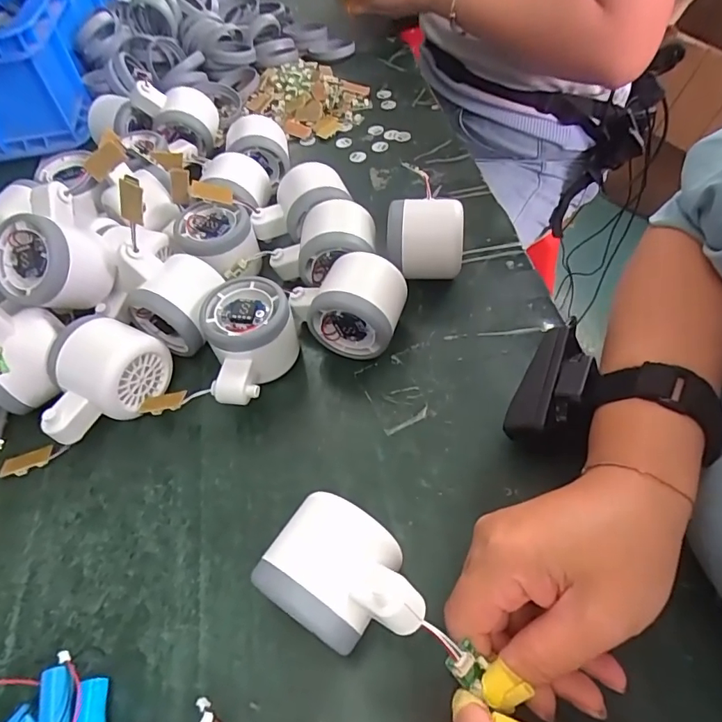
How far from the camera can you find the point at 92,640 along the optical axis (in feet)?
0.853

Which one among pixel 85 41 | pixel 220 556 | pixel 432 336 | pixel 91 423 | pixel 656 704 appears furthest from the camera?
pixel 85 41

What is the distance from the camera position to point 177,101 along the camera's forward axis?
1.613 ft

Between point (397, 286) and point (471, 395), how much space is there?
9.1 cm

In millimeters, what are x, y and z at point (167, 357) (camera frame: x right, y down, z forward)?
(-132, -3, 335)

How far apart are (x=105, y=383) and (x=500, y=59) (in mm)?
594

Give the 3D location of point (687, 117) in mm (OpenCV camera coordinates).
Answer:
(764, -569, 1146)

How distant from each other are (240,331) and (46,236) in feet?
0.450

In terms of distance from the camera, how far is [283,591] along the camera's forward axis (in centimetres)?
21.3

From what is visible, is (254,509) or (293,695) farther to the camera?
(254,509)

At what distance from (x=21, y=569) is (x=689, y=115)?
4.807 feet

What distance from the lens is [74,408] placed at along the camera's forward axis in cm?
30.5

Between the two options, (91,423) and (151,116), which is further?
(151,116)

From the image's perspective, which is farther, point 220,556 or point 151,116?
point 151,116

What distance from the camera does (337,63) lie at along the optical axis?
0.593m

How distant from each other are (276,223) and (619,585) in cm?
33.6

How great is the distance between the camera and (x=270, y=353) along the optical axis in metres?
0.322

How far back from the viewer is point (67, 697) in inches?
9.29

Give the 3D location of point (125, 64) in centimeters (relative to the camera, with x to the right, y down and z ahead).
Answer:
(-26.7, -33.7, 55.6)

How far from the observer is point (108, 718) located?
23.6cm

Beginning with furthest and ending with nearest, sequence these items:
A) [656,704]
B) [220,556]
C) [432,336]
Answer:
1. [432,336]
2. [220,556]
3. [656,704]

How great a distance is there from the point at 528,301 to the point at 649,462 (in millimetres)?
172

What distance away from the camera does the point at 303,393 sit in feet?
1.126
